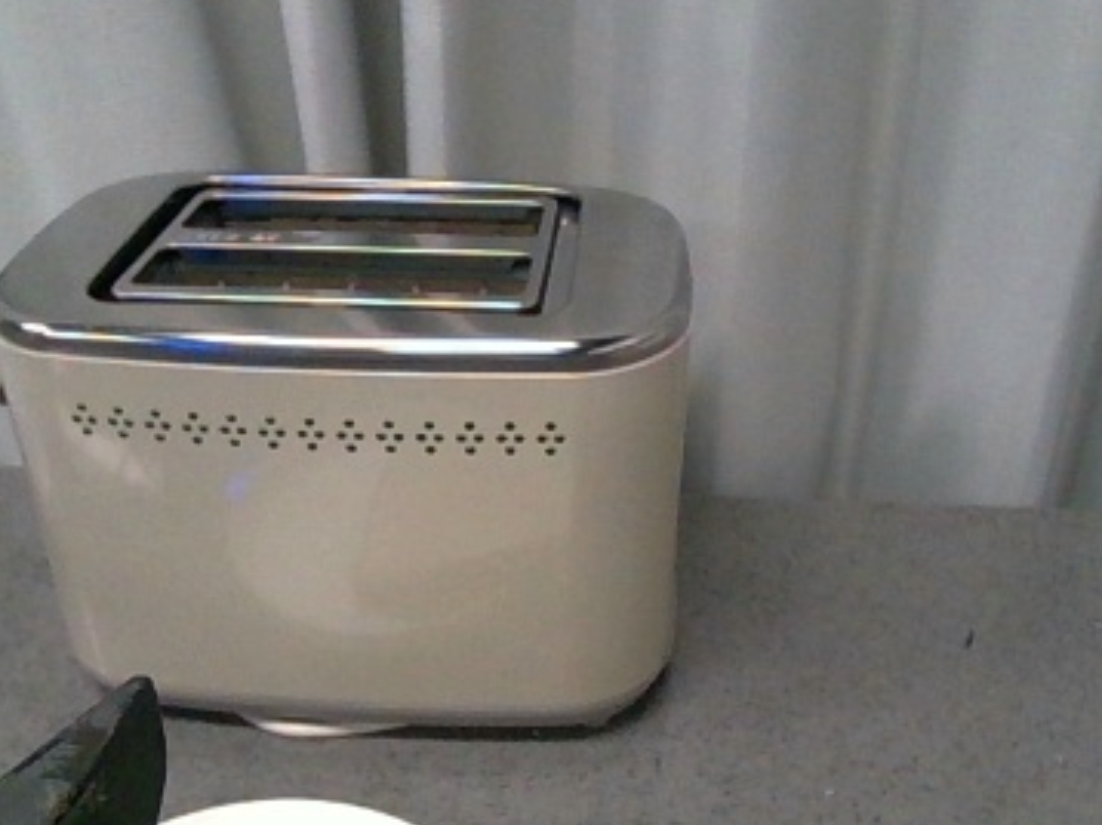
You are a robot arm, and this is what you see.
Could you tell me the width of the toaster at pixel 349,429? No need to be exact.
approx. 24 cm
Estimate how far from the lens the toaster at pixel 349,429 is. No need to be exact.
approx. 41 cm
